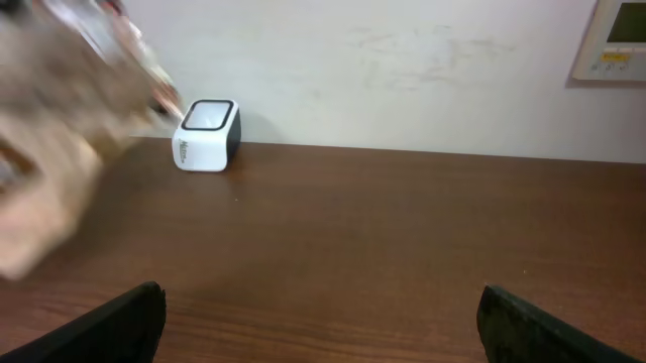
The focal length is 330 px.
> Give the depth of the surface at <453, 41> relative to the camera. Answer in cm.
Depth: 52.3 centimeters.
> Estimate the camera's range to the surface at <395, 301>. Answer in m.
0.306 meters from the camera.
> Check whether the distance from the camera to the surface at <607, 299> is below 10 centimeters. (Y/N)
N.
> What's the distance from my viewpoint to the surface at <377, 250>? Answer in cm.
It's 37.2 centimeters away.
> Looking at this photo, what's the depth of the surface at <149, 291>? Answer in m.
Estimated at 0.088 meters.
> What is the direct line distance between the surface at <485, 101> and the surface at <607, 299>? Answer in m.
Roughly 0.357 meters.
